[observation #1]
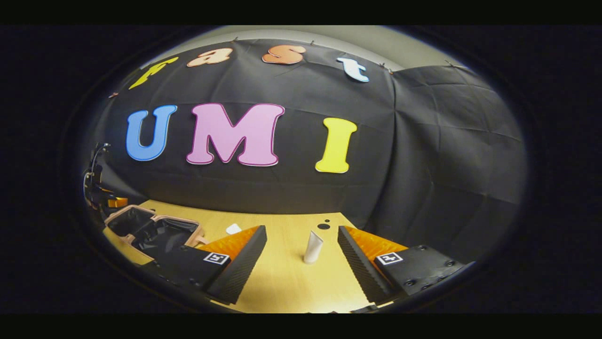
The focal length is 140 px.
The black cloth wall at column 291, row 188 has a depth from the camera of 61.1 cm.
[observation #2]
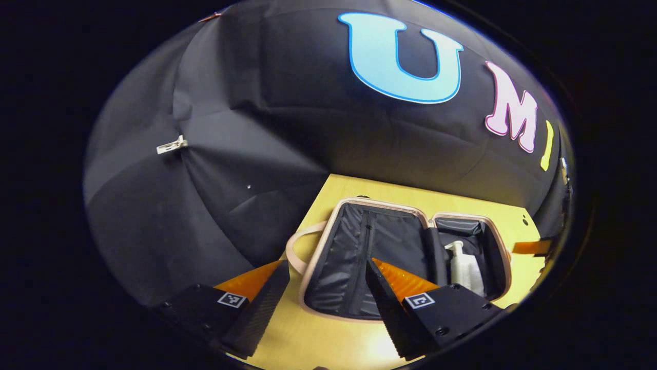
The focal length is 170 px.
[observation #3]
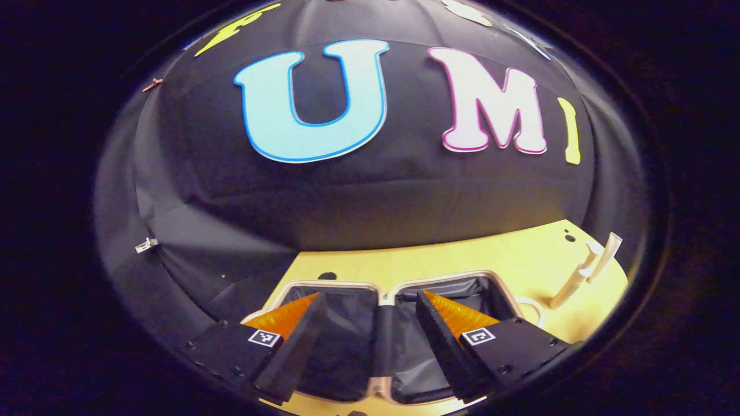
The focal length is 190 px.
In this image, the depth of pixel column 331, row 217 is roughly 47.3 cm.
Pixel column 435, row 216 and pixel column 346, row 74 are 43.2 cm apart.
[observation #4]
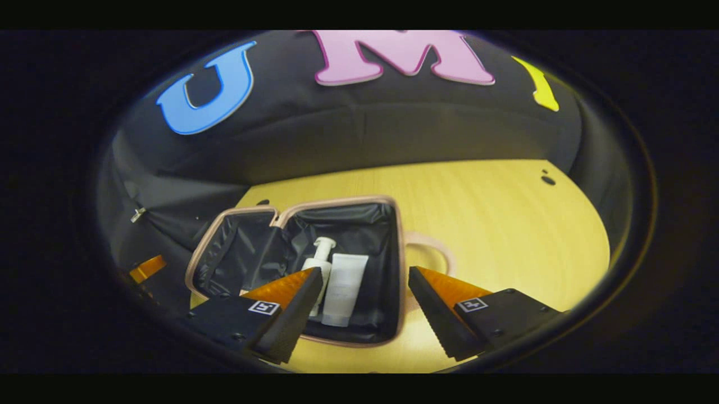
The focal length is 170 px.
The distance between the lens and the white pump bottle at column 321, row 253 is 28.2 cm.
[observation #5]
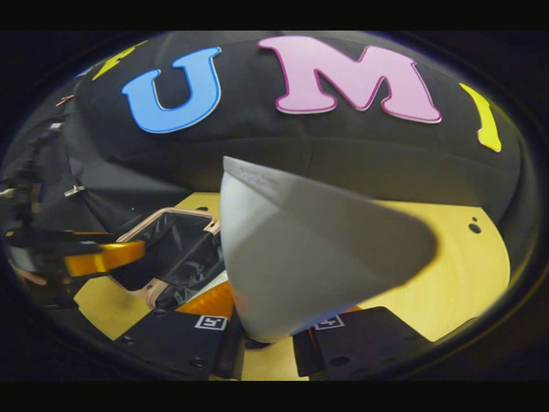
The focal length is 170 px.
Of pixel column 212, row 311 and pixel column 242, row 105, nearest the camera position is pixel column 212, row 311.
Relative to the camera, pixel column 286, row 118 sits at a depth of 33.9 cm.
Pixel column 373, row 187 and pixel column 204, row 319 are 49.3 cm apart.
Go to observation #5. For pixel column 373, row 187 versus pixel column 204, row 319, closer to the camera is pixel column 204, row 319.
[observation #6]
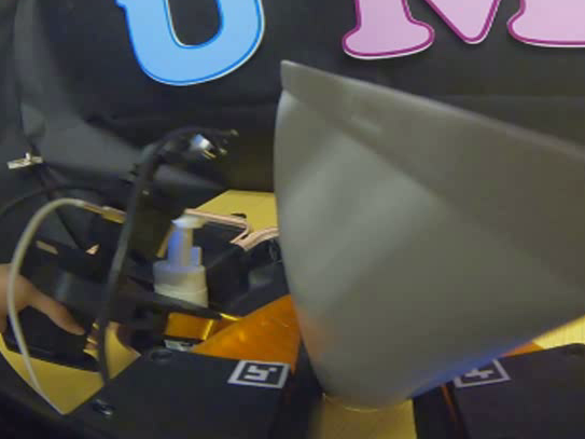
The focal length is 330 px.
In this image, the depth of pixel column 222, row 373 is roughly 7.6 cm.
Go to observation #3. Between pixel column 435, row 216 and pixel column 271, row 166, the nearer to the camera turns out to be pixel column 271, row 166.
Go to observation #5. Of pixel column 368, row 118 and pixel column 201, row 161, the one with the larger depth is pixel column 201, row 161.
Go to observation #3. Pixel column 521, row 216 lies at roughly 46.3 cm from the camera.
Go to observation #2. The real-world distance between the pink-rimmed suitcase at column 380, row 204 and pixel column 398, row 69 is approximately 38.3 cm.
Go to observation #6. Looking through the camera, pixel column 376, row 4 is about 32.3 cm away.
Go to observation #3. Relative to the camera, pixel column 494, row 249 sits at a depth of 48.0 cm.
